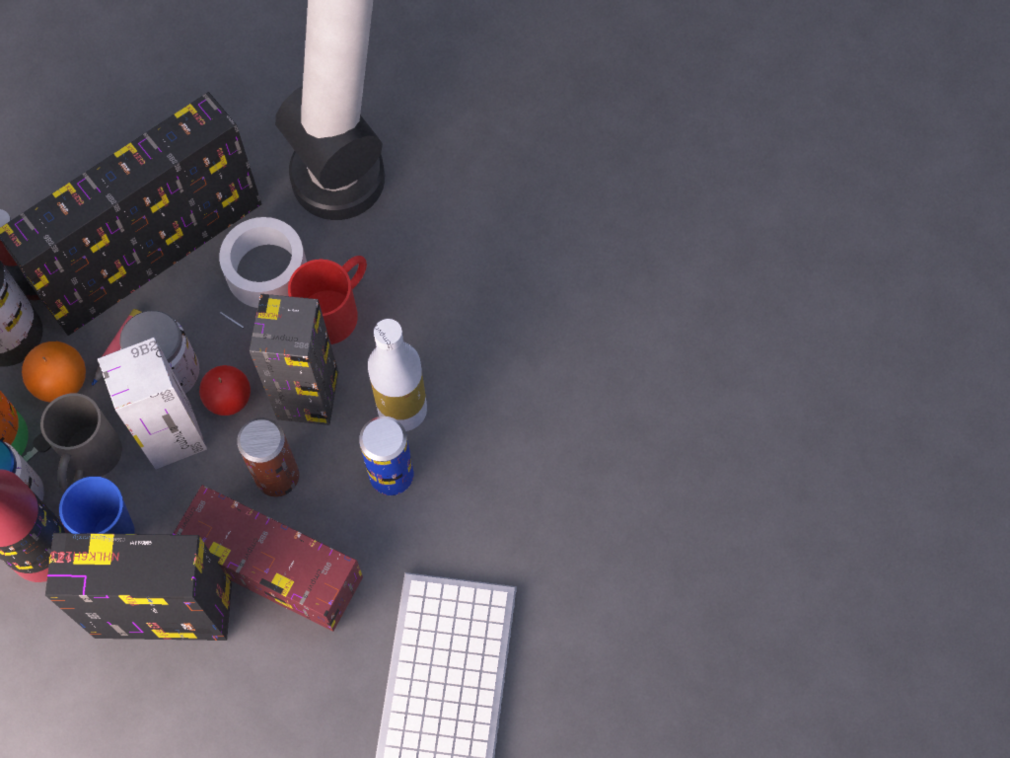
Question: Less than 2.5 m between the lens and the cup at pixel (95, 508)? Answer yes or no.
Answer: yes

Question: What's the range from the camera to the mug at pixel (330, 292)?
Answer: The distance between the camera and the mug at pixel (330, 292) comes out to 1.93 m.

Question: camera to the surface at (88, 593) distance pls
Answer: Along the camera's viewing axis, the surface at (88, 593) is 1.58 m out.

